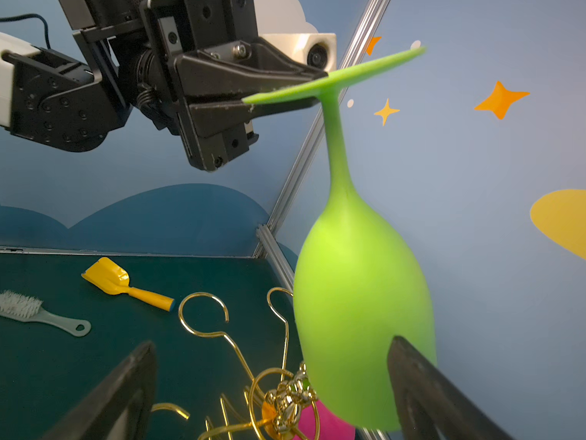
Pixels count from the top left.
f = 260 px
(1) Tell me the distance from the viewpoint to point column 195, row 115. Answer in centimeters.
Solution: 16 cm
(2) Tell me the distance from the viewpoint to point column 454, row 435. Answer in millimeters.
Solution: 70 mm
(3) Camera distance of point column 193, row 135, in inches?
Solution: 7 in
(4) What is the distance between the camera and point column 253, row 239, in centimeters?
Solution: 91 cm
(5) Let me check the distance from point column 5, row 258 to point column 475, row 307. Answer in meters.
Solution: 0.89 m
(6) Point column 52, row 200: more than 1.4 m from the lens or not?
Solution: no
